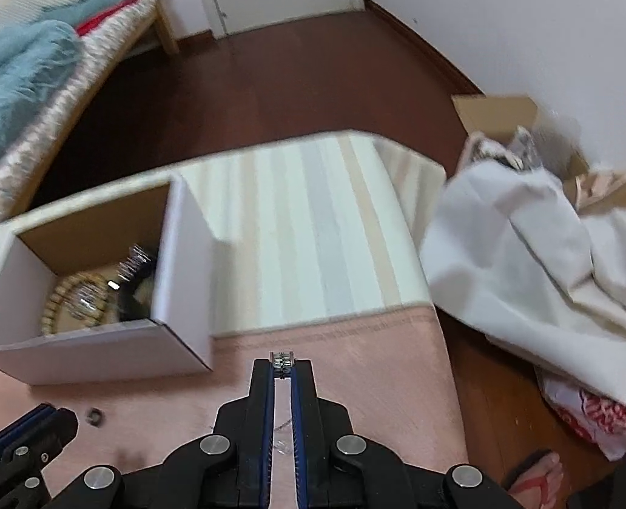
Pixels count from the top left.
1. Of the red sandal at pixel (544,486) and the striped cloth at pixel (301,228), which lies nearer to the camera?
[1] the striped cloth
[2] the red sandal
[1] the striped cloth
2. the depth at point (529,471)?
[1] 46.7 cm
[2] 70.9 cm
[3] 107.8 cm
[1] 46.7 cm
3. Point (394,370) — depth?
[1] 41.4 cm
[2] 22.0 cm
[2] 22.0 cm
